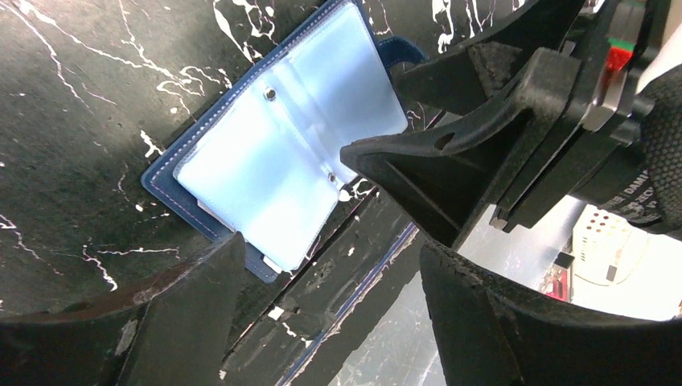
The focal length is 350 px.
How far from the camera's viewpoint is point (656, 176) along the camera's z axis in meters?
0.12

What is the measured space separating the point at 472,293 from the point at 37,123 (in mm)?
169

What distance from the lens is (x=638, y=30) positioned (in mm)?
102

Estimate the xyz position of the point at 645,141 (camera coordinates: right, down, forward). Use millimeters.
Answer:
(107, -19, 118)

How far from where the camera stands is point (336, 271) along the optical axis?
281 millimetres

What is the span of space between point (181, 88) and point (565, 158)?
0.538 ft

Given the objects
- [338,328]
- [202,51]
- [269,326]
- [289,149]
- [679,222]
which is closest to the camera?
[679,222]

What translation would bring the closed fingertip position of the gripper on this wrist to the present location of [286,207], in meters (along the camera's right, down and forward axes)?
(-0.027, -0.011, 0.064)

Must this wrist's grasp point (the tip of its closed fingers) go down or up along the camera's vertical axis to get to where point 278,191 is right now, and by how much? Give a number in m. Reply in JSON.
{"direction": "up", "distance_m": 0.020}

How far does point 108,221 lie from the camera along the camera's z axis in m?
0.16

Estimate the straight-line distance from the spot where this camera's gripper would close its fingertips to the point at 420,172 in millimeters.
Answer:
51

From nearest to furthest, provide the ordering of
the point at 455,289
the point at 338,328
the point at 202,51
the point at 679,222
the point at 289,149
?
the point at 455,289
the point at 679,222
the point at 202,51
the point at 289,149
the point at 338,328

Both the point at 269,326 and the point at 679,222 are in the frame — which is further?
the point at 269,326

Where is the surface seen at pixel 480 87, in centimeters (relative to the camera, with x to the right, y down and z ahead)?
(8.3, -6.2, 19.6)

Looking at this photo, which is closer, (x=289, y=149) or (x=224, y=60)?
(x=224, y=60)

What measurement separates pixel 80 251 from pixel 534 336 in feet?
0.60

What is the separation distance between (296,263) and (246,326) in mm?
57

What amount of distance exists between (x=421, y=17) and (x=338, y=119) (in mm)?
105

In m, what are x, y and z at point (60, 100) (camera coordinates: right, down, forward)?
(-0.111, -0.039, 0.139)

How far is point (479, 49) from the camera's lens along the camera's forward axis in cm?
18.0

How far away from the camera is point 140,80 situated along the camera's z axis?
0.504 ft

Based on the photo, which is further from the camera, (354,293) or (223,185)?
(354,293)

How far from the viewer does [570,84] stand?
0.09 metres

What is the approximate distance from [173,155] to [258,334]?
0.476ft

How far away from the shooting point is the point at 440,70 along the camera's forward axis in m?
0.20

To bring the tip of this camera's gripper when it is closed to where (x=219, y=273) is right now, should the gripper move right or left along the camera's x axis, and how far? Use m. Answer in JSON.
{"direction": "left", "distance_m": 0.036}

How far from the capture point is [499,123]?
0.339 feet
